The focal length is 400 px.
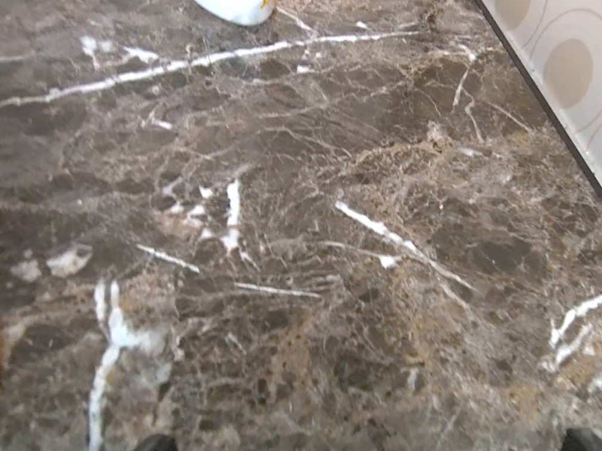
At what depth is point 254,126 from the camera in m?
0.242

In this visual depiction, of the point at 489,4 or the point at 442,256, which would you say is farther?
the point at 489,4

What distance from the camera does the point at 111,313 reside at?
18.3cm

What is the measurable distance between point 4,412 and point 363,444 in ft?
0.431

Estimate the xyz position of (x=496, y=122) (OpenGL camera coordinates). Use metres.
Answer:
(0.139, 0.068, -0.263)

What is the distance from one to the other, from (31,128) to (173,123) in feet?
0.215

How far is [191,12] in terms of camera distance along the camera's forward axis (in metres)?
0.288

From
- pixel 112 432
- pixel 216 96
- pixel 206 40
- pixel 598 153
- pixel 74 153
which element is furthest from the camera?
pixel 598 153

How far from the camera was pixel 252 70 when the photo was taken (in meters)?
0.265

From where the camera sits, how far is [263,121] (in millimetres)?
244

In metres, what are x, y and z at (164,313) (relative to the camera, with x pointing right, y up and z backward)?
(-0.056, -0.035, -0.184)

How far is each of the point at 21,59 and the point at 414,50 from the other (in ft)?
0.806

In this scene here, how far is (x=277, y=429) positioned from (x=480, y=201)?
0.161 meters

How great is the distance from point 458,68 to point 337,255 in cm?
18.3

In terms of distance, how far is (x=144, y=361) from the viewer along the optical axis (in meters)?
0.174

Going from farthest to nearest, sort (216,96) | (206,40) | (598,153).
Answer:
(598,153)
(206,40)
(216,96)

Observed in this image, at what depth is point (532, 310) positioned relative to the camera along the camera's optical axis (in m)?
0.194

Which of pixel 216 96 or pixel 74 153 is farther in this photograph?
pixel 216 96

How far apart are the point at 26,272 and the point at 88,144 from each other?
6.8cm

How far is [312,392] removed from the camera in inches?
6.71

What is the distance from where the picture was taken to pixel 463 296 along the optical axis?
19.6 cm

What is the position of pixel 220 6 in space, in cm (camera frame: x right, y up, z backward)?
(-5.0, 13.5, -27.7)

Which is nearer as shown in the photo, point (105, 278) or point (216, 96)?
point (105, 278)
